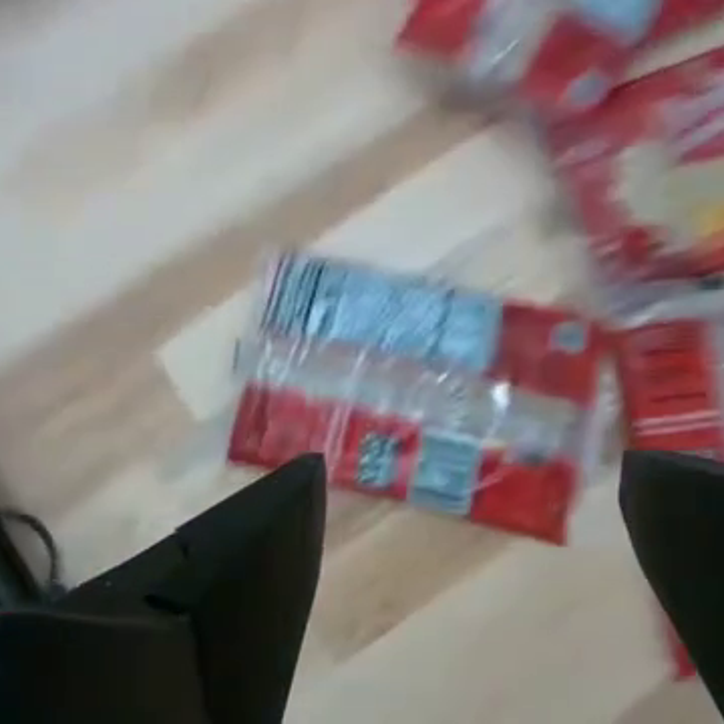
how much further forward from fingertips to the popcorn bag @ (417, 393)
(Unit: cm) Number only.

18.8

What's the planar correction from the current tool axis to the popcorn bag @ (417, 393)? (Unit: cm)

left 0.8, down 6.0

